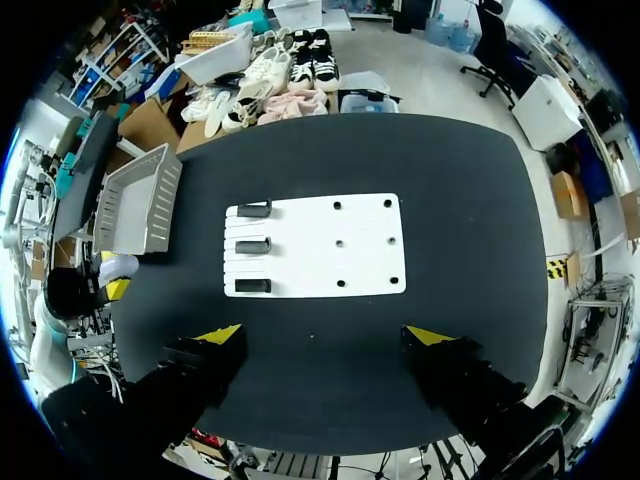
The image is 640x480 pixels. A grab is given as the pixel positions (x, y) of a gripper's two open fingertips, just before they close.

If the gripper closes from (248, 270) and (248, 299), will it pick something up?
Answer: Yes

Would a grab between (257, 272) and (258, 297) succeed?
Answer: Yes

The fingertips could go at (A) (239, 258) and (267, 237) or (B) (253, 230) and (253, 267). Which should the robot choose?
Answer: B

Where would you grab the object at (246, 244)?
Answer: [[258, 235], [258, 261]]

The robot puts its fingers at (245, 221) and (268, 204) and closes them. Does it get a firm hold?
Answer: No

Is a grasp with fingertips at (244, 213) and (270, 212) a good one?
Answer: No

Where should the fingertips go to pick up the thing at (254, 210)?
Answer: [[258, 224], [259, 201]]

